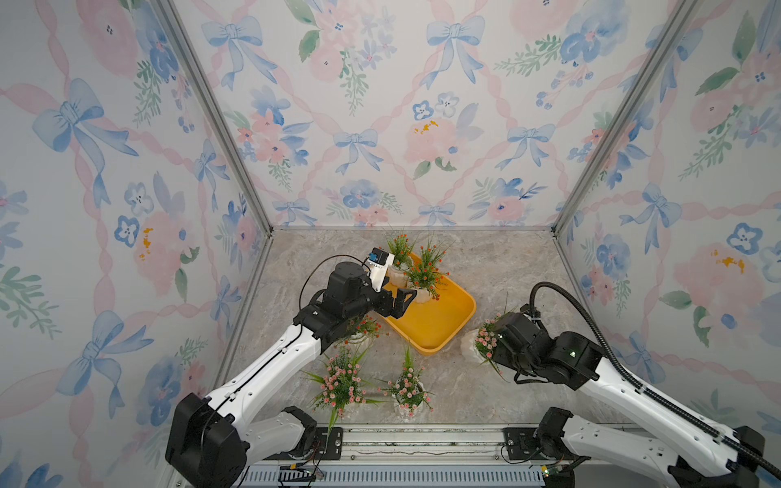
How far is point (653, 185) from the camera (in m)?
0.814
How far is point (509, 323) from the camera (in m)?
0.562
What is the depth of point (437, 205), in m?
1.187
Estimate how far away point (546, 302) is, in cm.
102.1
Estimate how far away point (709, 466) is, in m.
0.407
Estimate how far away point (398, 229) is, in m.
1.235
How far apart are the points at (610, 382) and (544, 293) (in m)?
0.606
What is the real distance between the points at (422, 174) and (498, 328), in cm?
67.0
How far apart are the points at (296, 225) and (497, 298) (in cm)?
83.1
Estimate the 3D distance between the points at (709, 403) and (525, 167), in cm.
78.0
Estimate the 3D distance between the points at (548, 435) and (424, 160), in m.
0.843
